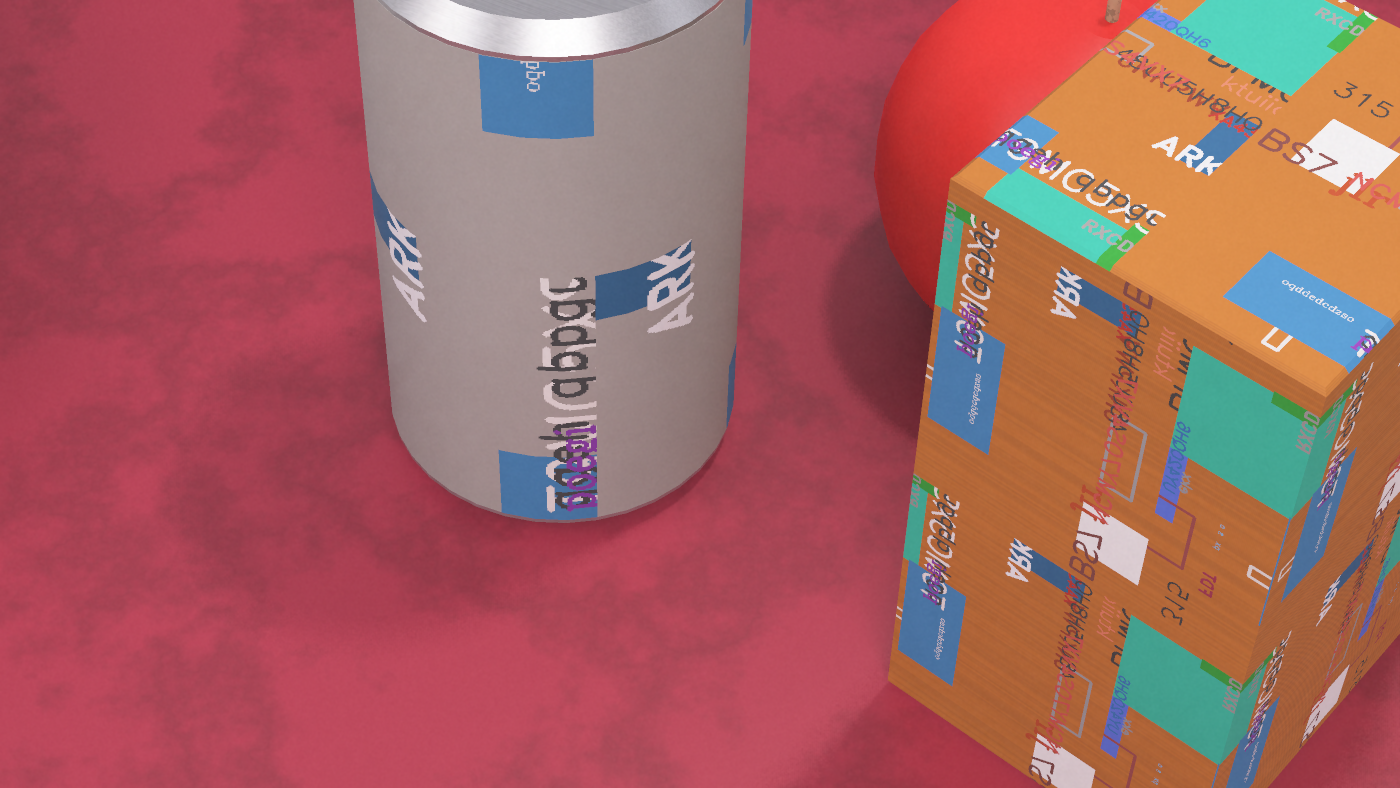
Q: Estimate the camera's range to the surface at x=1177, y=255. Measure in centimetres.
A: around 38.6 cm
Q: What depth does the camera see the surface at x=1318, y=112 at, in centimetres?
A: around 40.7 cm
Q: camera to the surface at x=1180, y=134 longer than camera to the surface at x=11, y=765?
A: no
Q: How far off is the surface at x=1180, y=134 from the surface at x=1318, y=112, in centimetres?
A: around 2.2 cm
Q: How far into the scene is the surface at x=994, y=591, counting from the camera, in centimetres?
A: around 45.0 cm
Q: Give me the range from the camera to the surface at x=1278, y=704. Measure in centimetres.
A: around 44.7 cm
